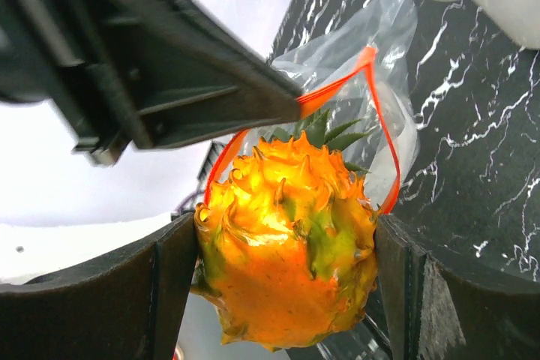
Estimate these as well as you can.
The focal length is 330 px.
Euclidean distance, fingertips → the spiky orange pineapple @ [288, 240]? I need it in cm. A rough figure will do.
Around 3 centimeters
